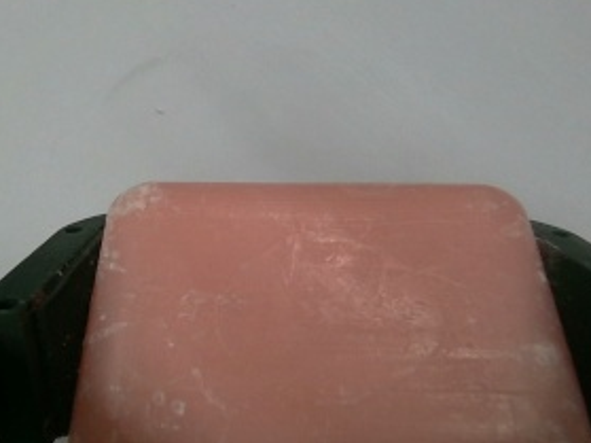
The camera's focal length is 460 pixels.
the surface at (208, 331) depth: 6.5 cm
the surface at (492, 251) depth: 7.4 cm
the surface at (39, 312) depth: 6.3 cm
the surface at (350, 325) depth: 6.6 cm
